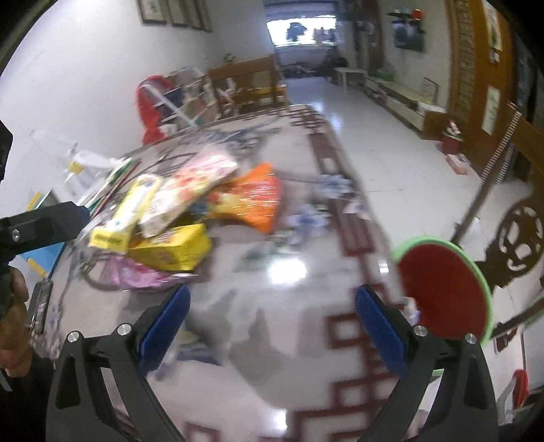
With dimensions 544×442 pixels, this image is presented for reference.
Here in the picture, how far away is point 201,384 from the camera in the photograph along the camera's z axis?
0.171 meters

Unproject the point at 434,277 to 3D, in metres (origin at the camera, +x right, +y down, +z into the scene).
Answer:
(0.349, 0.105, 0.343)

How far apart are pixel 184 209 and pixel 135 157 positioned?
655 mm

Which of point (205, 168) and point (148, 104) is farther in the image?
point (148, 104)

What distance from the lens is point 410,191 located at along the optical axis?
1.310 m

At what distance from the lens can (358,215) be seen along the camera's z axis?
28.3 cm

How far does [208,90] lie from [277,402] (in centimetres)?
198.4

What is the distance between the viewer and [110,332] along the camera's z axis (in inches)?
8.66

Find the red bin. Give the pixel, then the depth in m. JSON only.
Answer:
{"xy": [442, 289], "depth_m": 0.333}

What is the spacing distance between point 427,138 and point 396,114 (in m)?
0.690

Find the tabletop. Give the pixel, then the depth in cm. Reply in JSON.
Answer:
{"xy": [289, 340], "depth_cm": 19.3}

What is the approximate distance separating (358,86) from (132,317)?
481.3cm

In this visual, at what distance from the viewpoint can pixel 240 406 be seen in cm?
15.1

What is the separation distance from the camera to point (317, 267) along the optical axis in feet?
0.800

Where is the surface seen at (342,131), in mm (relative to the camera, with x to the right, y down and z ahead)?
(782, -1081, 2054)

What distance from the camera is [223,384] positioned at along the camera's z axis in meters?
0.169

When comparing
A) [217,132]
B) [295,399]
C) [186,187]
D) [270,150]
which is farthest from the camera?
[217,132]

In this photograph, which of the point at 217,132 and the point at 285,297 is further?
the point at 217,132

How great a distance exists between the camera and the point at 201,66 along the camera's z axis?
68.23 inches
